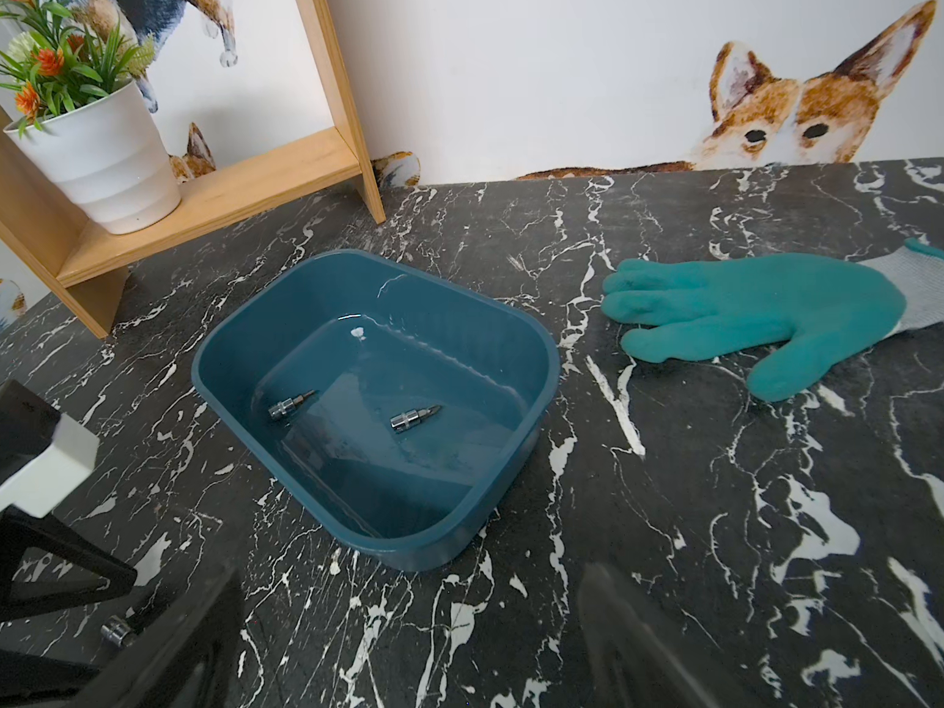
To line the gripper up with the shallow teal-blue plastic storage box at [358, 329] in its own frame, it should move 5.3 centimeters to the left and 6.6 centimeters down.
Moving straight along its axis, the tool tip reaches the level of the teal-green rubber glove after 19.5 centimeters.
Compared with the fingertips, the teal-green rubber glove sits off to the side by 26.9 centimeters to the right.
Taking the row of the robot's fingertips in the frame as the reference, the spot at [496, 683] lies below it.
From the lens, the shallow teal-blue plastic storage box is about 38.2 centimeters away.
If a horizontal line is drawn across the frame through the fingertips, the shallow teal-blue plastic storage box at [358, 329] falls above it.
